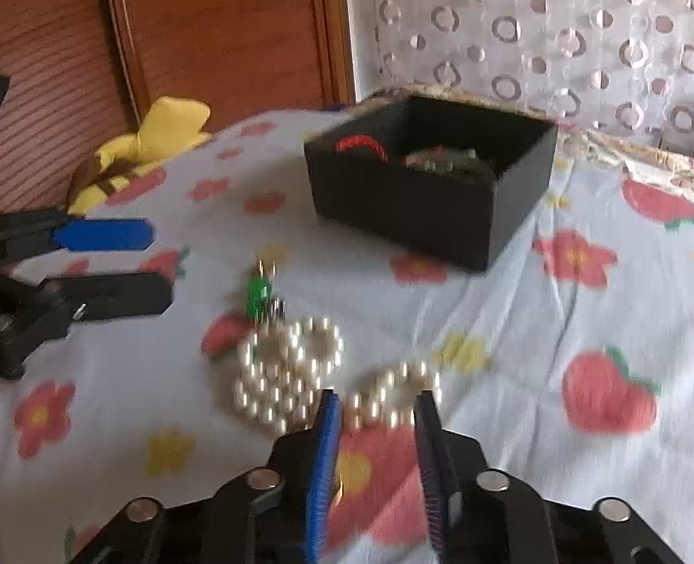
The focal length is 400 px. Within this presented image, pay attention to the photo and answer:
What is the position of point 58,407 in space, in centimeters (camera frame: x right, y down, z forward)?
(-16.4, 6.7, 17.5)

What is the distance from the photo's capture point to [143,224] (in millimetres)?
210

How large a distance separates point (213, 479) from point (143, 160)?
694 millimetres

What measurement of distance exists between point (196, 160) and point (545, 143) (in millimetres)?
347

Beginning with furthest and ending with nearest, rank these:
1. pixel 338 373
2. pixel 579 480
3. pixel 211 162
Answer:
pixel 211 162 > pixel 338 373 > pixel 579 480

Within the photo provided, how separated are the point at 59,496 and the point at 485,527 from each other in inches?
7.38

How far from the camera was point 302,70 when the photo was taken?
1171 millimetres

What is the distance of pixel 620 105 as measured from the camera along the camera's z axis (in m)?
1.46

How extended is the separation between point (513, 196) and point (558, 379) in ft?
0.33

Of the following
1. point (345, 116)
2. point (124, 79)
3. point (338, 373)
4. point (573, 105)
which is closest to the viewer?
point (338, 373)

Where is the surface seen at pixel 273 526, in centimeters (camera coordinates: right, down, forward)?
(-1.5, 4.7, 6.7)

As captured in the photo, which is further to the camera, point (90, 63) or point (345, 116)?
point (90, 63)

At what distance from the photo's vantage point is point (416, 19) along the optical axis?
1.79 metres

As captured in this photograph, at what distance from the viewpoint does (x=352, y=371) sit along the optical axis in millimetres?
175

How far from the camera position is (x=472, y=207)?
7.41 inches

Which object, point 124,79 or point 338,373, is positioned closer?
point 338,373

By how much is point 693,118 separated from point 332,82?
5.446 feet

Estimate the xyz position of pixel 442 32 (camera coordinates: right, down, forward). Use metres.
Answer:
(0.467, -1.312, 1.764)

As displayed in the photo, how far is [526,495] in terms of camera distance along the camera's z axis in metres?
0.07

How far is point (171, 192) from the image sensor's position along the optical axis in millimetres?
352

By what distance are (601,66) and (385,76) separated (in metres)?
1.20

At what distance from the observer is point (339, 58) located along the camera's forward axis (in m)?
1.30

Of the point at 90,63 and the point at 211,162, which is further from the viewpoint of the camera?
the point at 90,63
